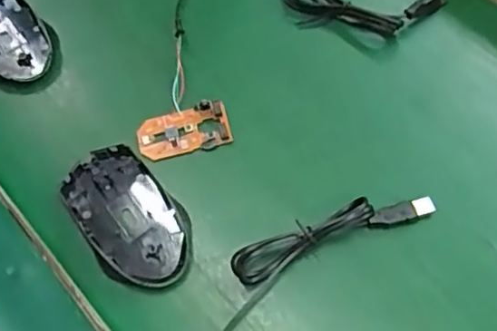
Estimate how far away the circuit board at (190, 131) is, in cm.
45.6
